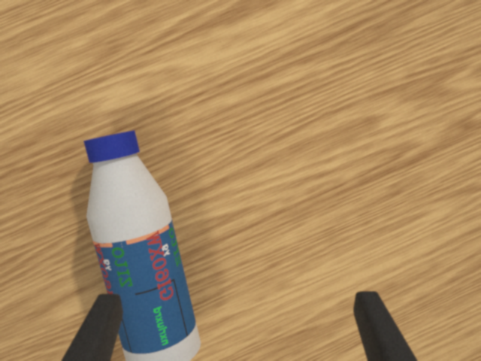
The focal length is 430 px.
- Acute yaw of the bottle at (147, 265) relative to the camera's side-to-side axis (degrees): 79°
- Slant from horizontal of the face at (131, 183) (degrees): 34°
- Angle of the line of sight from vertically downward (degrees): 12°
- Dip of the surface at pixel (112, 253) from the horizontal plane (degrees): 26°
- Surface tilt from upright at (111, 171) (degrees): 68°
